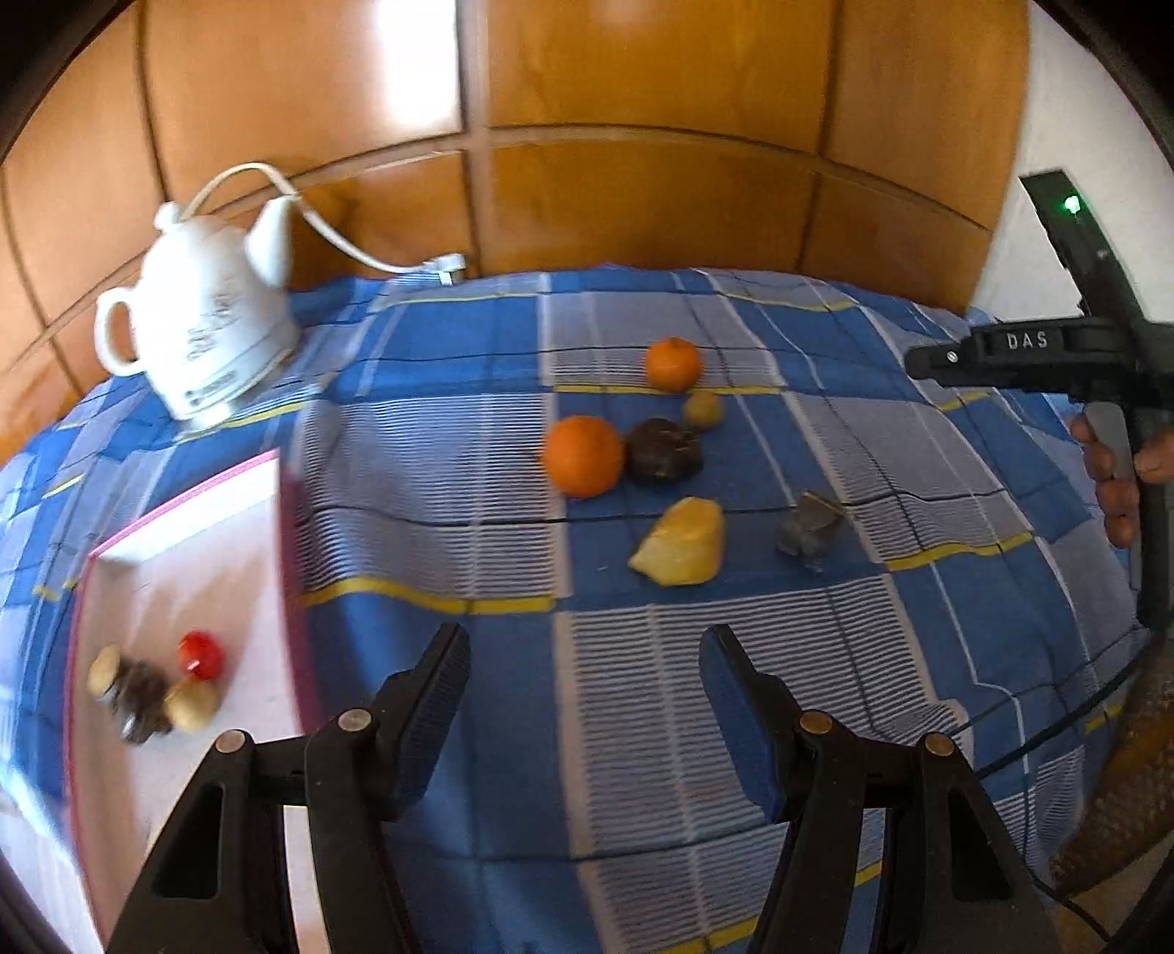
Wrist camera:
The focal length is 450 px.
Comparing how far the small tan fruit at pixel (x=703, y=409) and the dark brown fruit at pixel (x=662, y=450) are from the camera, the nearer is the dark brown fruit.
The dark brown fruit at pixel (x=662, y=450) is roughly 0.04 m across.
